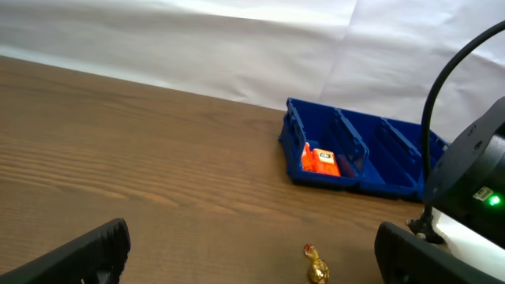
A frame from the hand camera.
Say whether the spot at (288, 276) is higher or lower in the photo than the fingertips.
Lower.
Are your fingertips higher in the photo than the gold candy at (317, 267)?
Yes.
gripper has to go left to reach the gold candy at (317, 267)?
No.
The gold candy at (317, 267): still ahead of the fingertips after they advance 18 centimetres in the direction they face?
No.
